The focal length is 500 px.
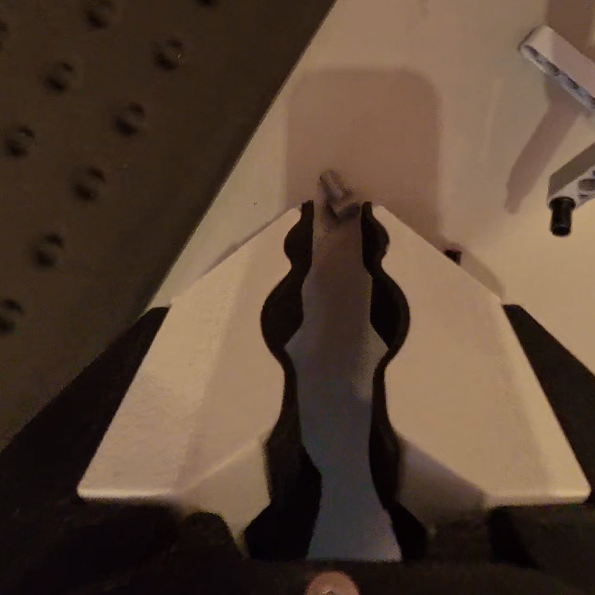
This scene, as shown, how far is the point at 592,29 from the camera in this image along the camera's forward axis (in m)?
0.146

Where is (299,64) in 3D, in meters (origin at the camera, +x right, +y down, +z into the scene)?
(0.002, -0.076, 0.156)

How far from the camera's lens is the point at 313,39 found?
0.510 ft

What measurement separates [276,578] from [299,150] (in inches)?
5.06

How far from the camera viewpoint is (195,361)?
0.085 meters

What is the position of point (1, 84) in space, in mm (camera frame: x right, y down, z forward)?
(-83, -62, 146)

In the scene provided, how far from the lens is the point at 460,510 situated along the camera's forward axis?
0.067m

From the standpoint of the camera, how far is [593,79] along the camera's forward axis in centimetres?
14.0

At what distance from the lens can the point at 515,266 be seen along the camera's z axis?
0.152 meters

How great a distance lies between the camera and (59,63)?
144 millimetres

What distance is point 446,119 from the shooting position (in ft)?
0.499

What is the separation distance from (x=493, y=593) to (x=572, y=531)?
0.051 feet

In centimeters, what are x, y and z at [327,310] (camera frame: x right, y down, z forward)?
(1.1, 0.3, 15.9)

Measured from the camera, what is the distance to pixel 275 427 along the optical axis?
0.074m
